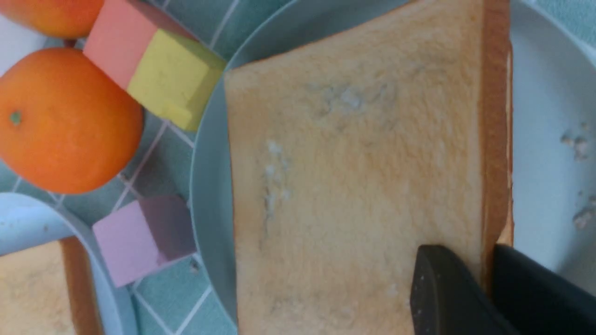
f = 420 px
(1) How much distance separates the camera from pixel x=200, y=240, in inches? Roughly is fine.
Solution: 8in
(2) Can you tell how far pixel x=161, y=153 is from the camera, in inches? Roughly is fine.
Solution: 10in
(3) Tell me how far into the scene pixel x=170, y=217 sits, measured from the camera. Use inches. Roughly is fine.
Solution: 9in
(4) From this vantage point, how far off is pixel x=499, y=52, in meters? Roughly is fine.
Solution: 0.12m
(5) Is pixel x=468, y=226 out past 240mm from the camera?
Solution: no
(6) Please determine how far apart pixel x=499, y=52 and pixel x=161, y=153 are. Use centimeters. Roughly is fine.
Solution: 19cm
